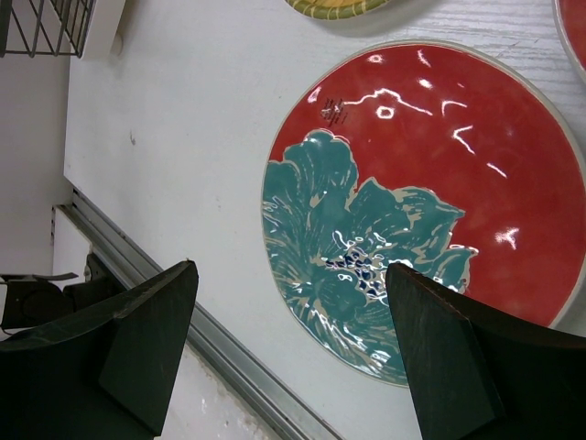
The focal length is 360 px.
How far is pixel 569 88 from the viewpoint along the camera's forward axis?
0.179m

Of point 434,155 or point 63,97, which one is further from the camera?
point 63,97

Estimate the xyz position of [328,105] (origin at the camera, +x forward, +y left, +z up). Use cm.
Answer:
(25.7, -2.7, 8.0)

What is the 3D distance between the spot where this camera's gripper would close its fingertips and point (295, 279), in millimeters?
140

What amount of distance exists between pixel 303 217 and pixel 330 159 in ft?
0.166

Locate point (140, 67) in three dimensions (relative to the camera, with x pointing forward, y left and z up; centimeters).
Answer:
(47.4, 19.8, 20.0)

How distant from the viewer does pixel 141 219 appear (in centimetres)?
49.8

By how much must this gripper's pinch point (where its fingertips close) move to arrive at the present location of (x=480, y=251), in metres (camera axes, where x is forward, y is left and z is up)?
(0.054, -0.108, 0.002)

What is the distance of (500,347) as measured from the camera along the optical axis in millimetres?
67

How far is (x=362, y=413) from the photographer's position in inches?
10.75

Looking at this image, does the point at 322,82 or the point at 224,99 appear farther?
the point at 224,99

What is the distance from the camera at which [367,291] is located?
25.4 centimetres

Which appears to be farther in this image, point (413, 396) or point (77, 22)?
point (77, 22)

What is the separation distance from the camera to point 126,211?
52.8 centimetres

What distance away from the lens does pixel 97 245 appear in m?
0.613

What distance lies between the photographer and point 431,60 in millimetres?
203

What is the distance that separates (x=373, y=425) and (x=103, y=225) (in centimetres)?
52.8

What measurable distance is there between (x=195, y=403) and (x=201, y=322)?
0.344 ft

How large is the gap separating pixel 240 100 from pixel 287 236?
0.478 feet

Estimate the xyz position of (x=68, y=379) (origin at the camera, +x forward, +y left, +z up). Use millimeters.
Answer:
(66, 41, -30)

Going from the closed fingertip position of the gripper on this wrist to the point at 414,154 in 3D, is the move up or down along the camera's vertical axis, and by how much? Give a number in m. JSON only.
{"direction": "up", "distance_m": 0.061}

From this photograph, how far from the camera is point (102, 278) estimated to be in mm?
578

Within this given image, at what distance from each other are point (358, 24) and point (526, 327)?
0.792 ft

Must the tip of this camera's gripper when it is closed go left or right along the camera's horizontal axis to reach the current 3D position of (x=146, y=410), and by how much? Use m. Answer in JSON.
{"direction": "left", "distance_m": 0.040}

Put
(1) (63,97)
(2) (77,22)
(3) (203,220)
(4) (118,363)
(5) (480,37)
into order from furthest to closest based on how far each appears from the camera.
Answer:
(1) (63,97), (2) (77,22), (3) (203,220), (5) (480,37), (4) (118,363)

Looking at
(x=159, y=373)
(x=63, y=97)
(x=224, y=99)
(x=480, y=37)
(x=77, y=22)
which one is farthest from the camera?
(x=63, y=97)

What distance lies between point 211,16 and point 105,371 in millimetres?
379
